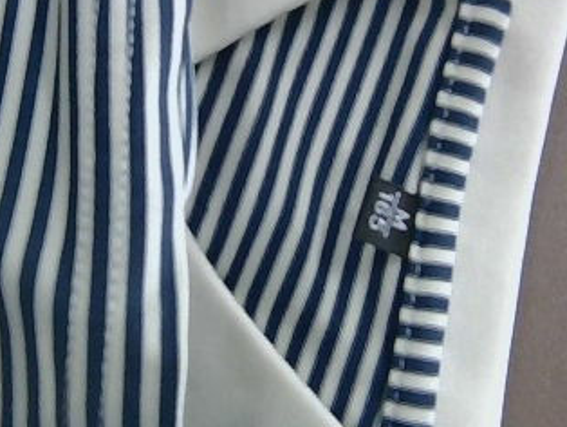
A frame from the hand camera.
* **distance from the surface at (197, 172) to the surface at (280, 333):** 0.038 metres
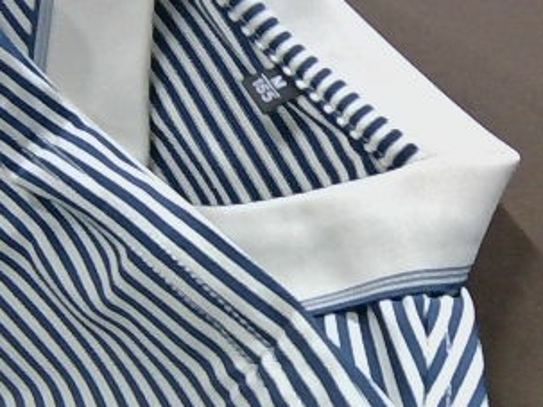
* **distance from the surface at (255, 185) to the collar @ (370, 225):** 0.047 metres
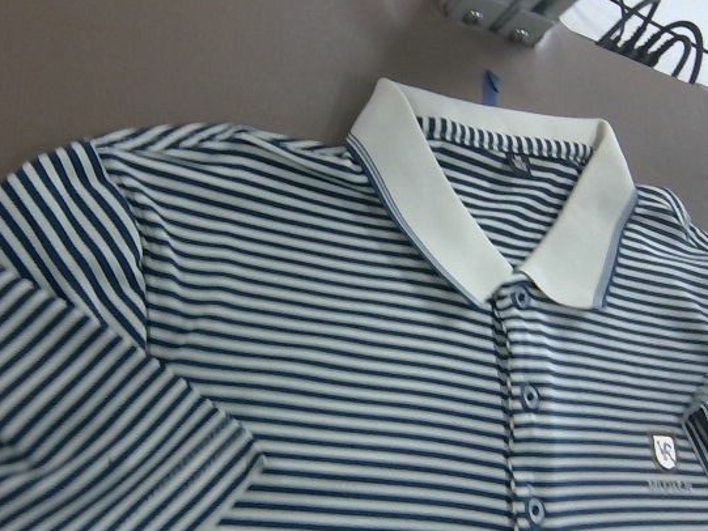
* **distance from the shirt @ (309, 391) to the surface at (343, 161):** 0.104 metres
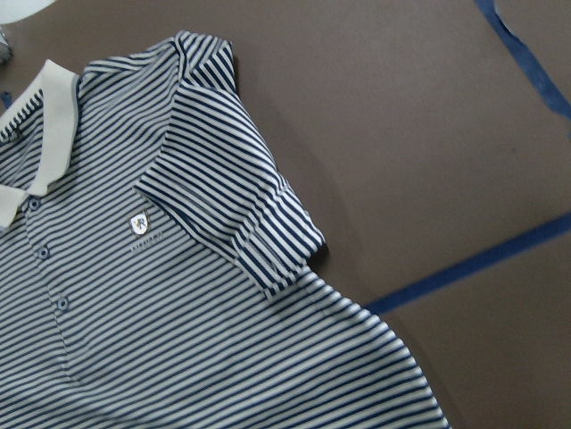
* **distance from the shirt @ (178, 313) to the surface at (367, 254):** 0.151 metres
